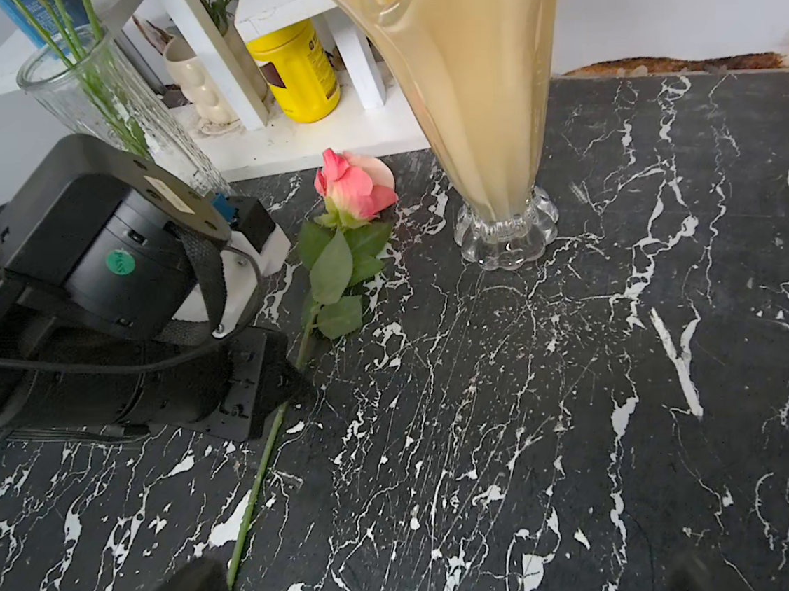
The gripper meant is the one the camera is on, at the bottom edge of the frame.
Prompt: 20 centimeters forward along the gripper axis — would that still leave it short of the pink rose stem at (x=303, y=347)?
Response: yes

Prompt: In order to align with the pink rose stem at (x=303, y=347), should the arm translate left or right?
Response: Left!

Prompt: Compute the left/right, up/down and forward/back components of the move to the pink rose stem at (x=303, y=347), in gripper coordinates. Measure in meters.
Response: It's 0.131 meters to the left, 0.123 meters down and 0.293 meters forward in the gripper's frame.

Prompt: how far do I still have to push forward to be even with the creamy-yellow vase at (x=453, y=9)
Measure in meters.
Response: I'd say 0.200 meters.

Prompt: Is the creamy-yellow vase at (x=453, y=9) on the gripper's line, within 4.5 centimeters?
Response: no

